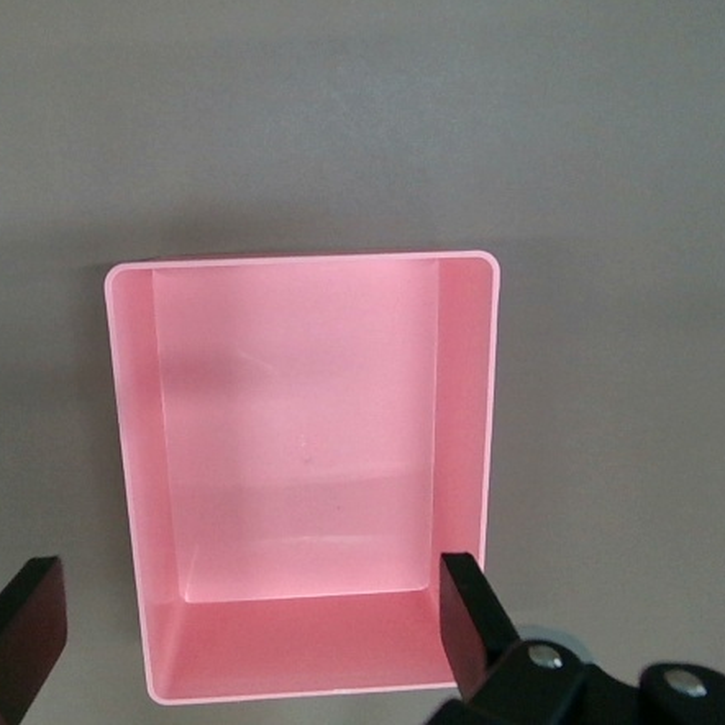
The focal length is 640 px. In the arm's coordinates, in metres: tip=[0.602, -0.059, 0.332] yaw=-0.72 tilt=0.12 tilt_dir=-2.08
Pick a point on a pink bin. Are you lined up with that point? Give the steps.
Pink bin: pixel (302, 397)
Spot straight below the gripper: (264, 312)
Offset right in the image ≈ 0.029 m
Offset up in the image ≈ -0.069 m
Image right, in the arm's axes = (cos(yaw), sin(yaw)) = (cos(-0.72), sin(-0.72)) = (0.752, -0.659)
Image up, in the arm's axes = (-sin(yaw), cos(yaw)) = (0.659, 0.752)
Move = offset right × image right + offset up × image up = 0.029 × (0.752, -0.659) + (-0.069) × (0.659, 0.752) = (-0.024, -0.071) m
Goal = tip + move = (0.602, -0.059) + (-0.024, -0.071) = (0.578, -0.130) m
Length of the move = √((-0.024)² + (-0.071)²) = 0.075 m
Lined up (within 0.02 m)? 0.075 ≥ 0.02, so no
